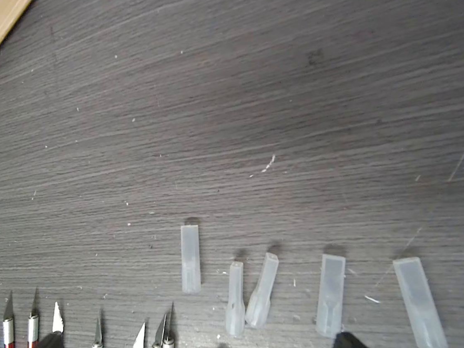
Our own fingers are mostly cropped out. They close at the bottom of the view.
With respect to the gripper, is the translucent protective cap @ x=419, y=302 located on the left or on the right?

Right.

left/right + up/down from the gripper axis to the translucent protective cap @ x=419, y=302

10.8 cm right; 2.4 cm down.

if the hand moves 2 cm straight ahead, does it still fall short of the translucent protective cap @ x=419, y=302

Yep.

